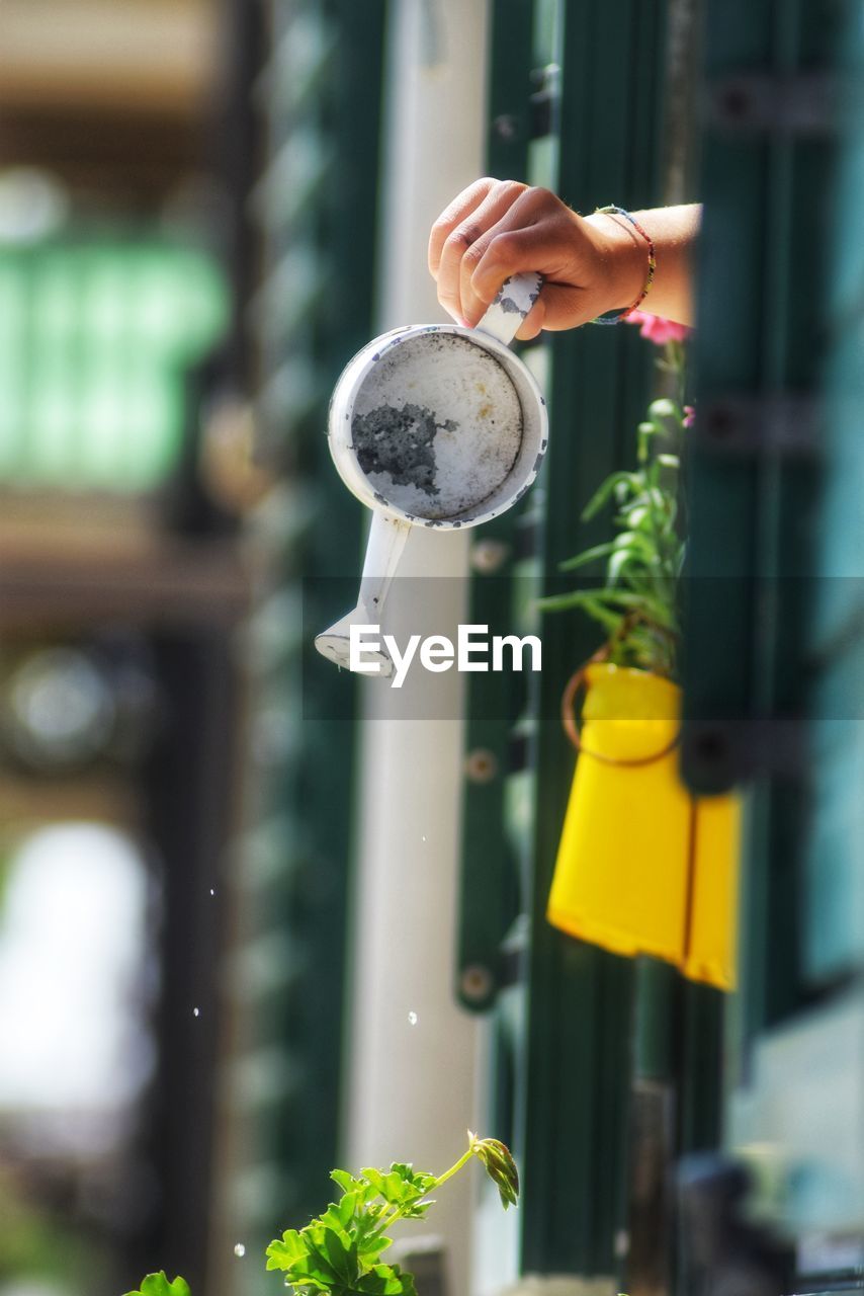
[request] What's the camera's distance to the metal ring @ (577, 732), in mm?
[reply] 1949 mm
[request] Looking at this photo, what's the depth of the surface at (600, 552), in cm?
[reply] 199.5 cm
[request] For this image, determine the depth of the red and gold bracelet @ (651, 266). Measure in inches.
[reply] 72.1 in
